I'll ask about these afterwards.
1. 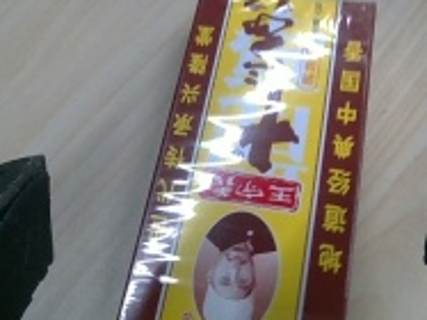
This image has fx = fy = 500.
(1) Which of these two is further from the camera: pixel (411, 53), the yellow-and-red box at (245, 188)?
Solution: Pixel (411, 53).
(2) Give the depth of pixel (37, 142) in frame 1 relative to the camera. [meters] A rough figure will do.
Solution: Looks like 0.18 metres.
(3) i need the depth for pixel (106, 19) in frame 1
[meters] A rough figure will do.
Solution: 0.20 metres from the camera.
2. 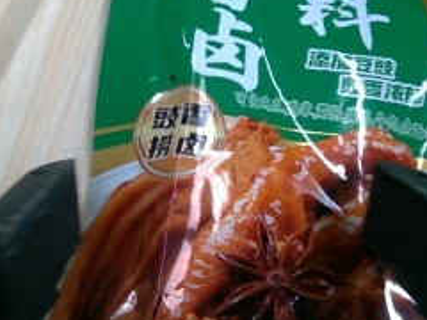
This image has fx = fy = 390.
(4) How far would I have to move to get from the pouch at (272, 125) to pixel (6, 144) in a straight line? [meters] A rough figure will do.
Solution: Straight line: 0.08 metres.
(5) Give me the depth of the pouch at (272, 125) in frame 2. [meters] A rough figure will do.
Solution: Around 0.09 metres.
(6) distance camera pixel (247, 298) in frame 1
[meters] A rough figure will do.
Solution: About 0.13 metres.
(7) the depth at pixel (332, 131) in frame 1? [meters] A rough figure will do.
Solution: Maybe 0.15 metres.
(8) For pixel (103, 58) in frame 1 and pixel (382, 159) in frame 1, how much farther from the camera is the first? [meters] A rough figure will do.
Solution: Close to 0.03 metres.
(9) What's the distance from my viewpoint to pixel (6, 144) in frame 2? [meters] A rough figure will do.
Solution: I'd say 0.11 metres.
